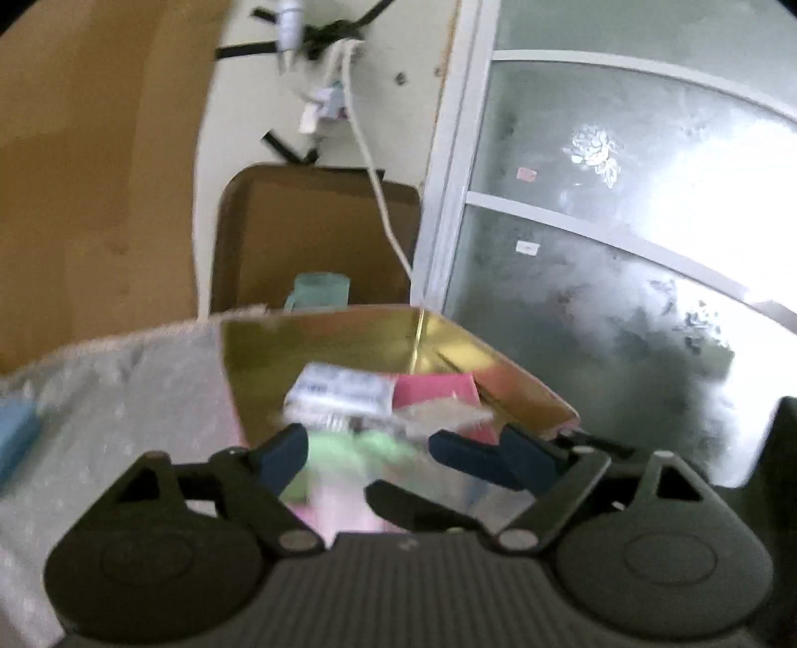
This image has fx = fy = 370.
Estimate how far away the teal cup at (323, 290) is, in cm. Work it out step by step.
Physical span ≈ 8.2 cm
Endpoints: (290, 292), (349, 290)
Span in the image = √((349 − 290)² + (292 − 290)²) = 59 px
Distance = focal length × physical span ÷ span in the image = 370 × 8.2 ÷ 59 = 51.4 cm
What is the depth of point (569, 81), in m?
0.423
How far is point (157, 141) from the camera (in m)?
0.303
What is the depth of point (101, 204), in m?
0.285
